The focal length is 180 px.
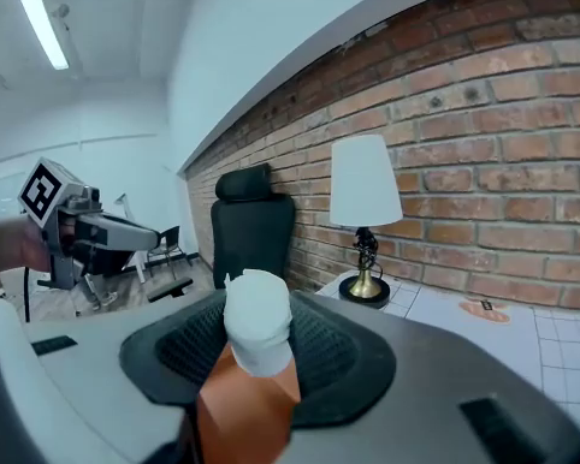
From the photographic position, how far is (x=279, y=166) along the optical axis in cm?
76.3

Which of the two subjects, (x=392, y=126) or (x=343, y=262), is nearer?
(x=392, y=126)

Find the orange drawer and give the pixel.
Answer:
[246,414]

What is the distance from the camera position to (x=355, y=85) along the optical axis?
1.360 feet

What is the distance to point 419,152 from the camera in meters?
0.374

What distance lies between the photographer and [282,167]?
75.0 cm

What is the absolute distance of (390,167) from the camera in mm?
345

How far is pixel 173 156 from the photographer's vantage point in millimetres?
2144

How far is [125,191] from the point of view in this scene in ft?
6.516

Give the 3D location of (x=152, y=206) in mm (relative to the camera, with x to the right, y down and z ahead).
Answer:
(-2111, -343, 2278)

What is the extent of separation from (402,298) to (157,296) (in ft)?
3.090

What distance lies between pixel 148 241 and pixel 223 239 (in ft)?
2.534

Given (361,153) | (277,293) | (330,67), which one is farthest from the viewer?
(330,67)

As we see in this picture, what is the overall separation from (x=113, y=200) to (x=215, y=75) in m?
2.562

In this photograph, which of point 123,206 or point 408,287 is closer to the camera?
point 408,287

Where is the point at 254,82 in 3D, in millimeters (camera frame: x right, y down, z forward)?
(-110, -537, 509)

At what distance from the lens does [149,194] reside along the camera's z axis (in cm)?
222.4

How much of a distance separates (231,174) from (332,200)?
63.8 cm
